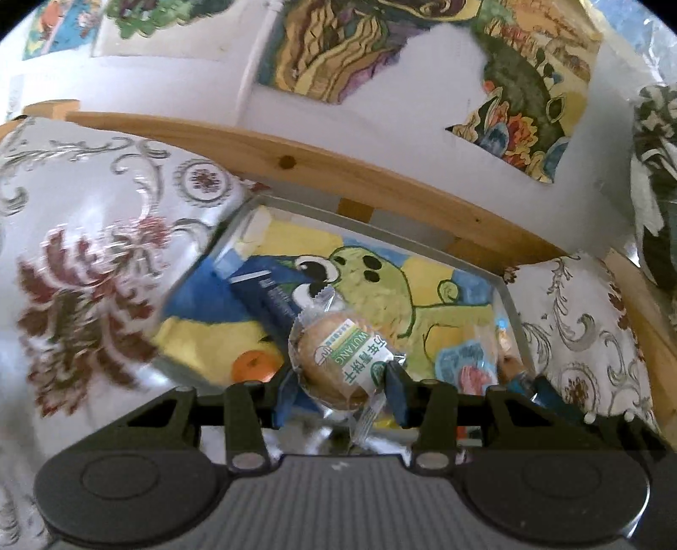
| the surface at column 103, row 360 camera depth | 7.0 in |
| nearer the camera, the surface at column 507, row 108 or the surface at column 212, row 477 | The surface at column 212, row 477 |
| the surface at column 317, row 449 camera depth | 8.9 in |
| camera depth of the surface at column 220, row 277 | 11.3 in |
| point-to-point distance the surface at column 317, row 449–the surface at column 212, row 477 | 7.6 in |
| camera range to the surface at column 378, row 139 | 16.8 in |
| the surface at column 126, row 262 depth value | 8.6 in |
